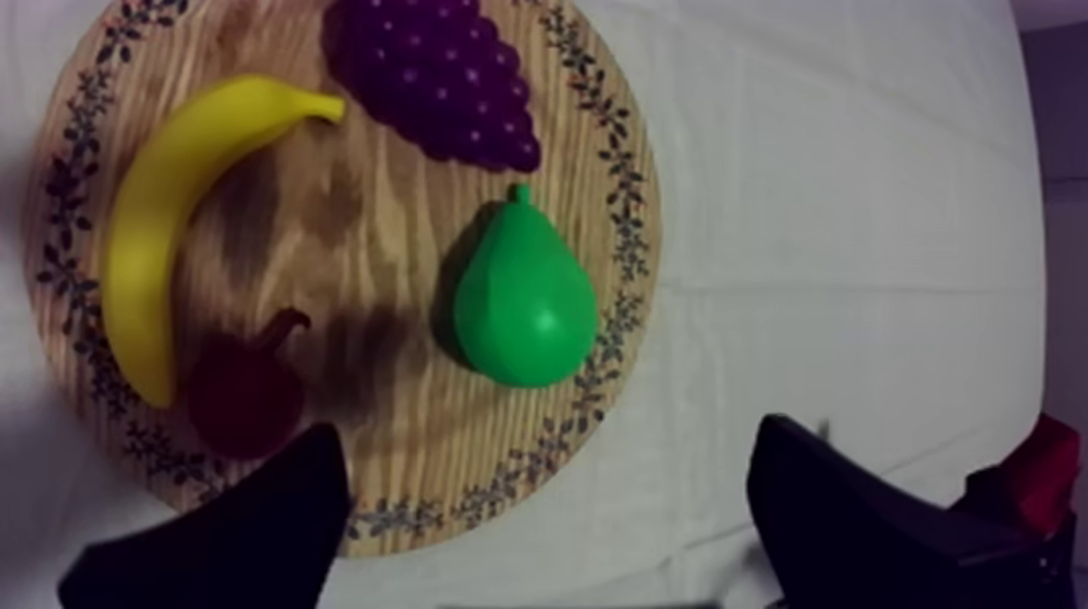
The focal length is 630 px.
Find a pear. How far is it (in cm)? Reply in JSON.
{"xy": [520, 308], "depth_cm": 26.3}
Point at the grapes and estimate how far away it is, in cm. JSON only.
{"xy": [439, 75], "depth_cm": 25.2}
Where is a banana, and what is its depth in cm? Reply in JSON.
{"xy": [170, 211], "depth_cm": 21.2}
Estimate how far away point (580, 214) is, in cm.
33.3
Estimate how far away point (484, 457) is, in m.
0.313
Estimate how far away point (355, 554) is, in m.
0.280
